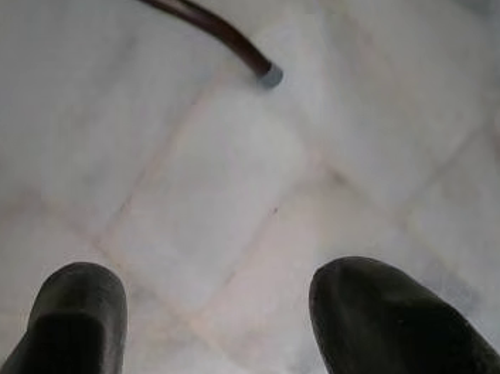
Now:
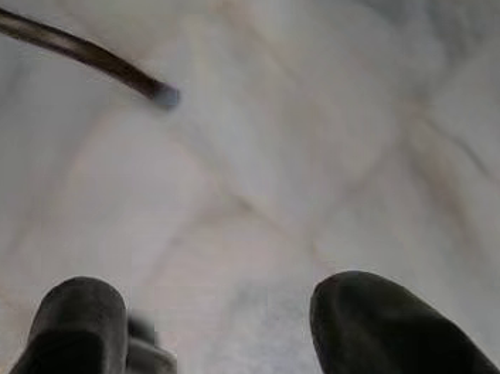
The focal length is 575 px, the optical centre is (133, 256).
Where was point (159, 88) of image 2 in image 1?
[266, 64]
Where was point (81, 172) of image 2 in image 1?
[186, 141]
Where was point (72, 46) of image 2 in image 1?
[195, 17]
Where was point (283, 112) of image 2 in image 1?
[376, 94]
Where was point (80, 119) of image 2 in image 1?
[186, 92]
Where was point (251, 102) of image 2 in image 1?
[346, 83]
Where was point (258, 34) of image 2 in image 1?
[353, 21]
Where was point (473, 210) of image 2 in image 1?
out of view
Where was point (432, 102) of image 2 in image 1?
out of view
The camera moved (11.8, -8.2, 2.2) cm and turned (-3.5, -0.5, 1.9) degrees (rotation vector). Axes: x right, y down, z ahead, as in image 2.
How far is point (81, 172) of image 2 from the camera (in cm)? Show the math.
Match in image 1: (186, 141)
Lens distortion: small
Without the rotation = (186, 141) rotated by (3.5, 0.5, -1.9) degrees = (187, 102)
Disparity in x = 187 - 81 = 106 px
Pixels from centre = 187 - 133 = 54 px
Depth = (focal length * move right - pixels from centre * move ahead) / disparity = (575 * 11.8 - 54 * 2.2) / 106 = (6785 - 118.8) / 106 = 6666.2 / 106 = 62.9 cm
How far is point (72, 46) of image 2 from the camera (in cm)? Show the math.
Match in image 1: (195, 17)
Lens distortion: small
Without the rotation = (195, 17) rotated by (3.5, 0.5, -1.9) degrees = (193, -28)
Disparity in x = 193 - 72 = 121 px
Pixels from centre = 193 - 133 = 60 px
Depth = (focal length * move right - pixels from centre * move ahead) / disparity = (575 * 11.8 - 60 * 2.2) / 121 = (6785 - 132) / 121 = 6653 / 121 = 55.0 cm
